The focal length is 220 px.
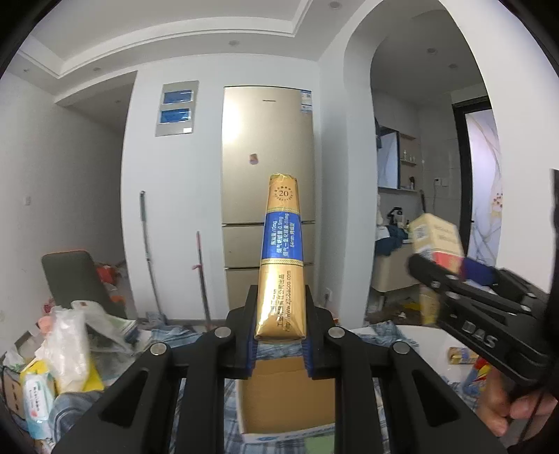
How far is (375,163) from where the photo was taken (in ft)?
4.383

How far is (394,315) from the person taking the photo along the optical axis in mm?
1819

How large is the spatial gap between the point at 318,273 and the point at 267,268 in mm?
1848

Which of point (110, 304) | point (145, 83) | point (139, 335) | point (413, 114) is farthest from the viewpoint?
point (413, 114)

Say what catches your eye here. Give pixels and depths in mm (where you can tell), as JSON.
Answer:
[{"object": "blue plaid cloth", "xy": [174, 336], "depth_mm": 449}, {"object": "bathroom doorway", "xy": [419, 175], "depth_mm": 1900}, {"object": "open cardboard box", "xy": [283, 398], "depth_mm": 327}, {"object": "gold fridge", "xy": [264, 181]}]

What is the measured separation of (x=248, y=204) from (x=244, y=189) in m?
0.089

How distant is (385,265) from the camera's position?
4.828ft

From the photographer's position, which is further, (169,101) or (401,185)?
(401,185)

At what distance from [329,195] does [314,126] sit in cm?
63.8

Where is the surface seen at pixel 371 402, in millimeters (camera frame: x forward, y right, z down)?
(42, 25, 46)

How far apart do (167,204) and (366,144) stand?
5.097 ft

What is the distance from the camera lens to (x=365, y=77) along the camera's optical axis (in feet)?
3.931

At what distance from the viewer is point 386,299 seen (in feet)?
6.665

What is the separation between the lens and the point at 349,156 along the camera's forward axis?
1.297 metres

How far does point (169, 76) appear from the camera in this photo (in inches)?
51.64

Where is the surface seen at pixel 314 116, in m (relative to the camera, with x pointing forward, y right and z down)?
(1.652, 0.302, -1.040)

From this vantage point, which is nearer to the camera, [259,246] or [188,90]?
[259,246]

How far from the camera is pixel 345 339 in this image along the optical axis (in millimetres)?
71
